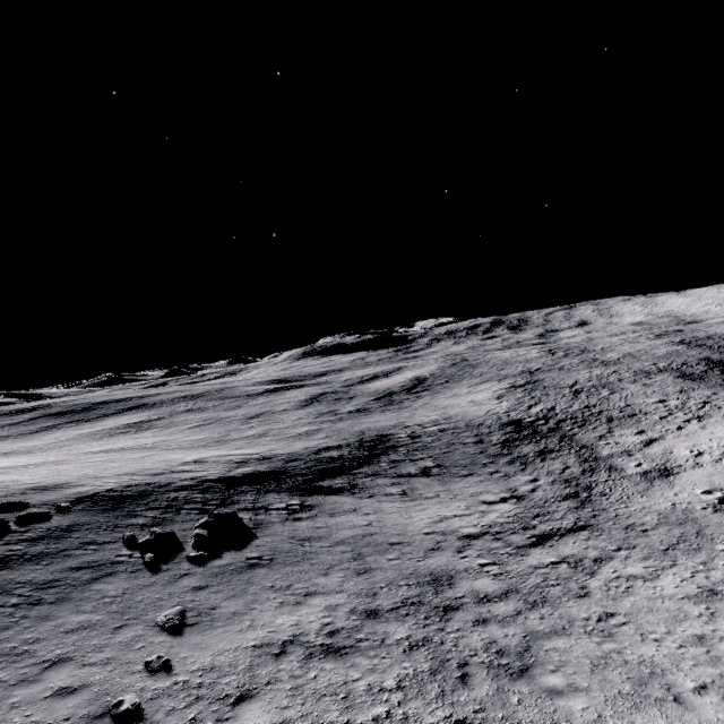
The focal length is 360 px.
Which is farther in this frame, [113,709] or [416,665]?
[416,665]

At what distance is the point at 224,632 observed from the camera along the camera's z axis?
9125 millimetres

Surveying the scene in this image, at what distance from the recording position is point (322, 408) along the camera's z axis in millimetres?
54031

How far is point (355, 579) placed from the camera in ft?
39.9

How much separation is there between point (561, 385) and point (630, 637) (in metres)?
44.0

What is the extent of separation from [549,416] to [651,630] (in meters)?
28.0

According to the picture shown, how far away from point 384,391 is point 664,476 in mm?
44817

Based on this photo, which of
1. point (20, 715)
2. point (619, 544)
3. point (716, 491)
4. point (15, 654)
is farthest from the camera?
point (716, 491)

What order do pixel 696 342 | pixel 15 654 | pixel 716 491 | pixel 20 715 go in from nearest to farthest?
pixel 20 715, pixel 15 654, pixel 716 491, pixel 696 342

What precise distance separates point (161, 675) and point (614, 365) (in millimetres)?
61438

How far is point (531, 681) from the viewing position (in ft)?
25.3

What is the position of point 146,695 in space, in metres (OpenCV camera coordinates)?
(-4.21, 6.51, 7.08)

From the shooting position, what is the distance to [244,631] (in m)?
9.21

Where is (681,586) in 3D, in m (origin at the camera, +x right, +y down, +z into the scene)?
(10.08, 7.08, 11.41)

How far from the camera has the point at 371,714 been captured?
22.4ft

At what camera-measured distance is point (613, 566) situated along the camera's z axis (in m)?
13.0

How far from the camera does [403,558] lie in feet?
45.6

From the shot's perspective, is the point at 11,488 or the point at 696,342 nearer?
the point at 11,488

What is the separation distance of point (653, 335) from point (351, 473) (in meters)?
82.3

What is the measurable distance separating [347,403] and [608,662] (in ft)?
164

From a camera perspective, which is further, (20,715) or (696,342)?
(696,342)

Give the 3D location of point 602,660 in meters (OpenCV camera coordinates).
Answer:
(5.58, 6.92, 8.41)

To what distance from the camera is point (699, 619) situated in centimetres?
983
